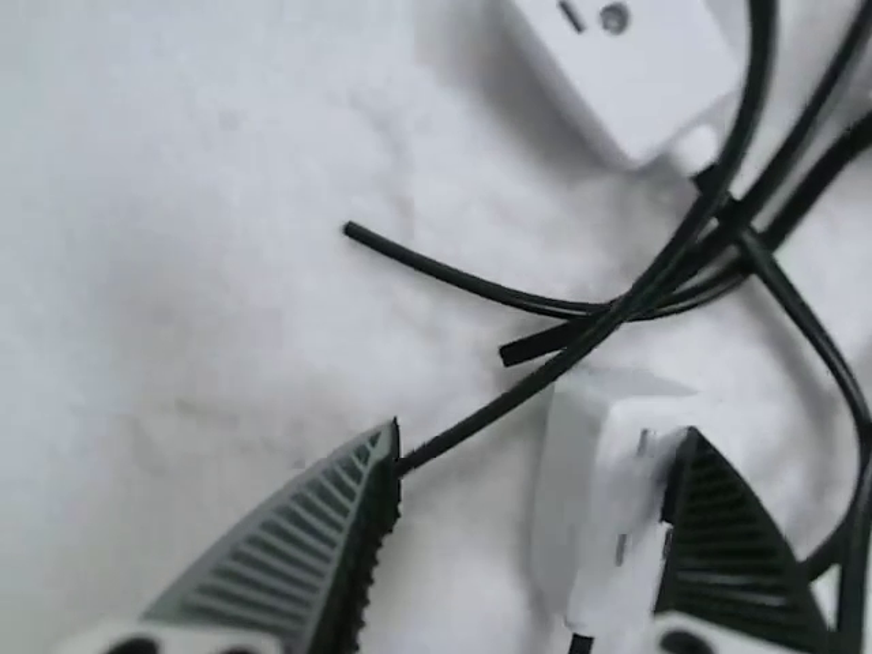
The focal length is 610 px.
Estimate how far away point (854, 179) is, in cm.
12.5
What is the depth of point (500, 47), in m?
0.138
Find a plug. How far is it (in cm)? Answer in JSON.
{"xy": [636, 71], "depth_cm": 11.4}
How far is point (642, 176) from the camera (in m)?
0.134
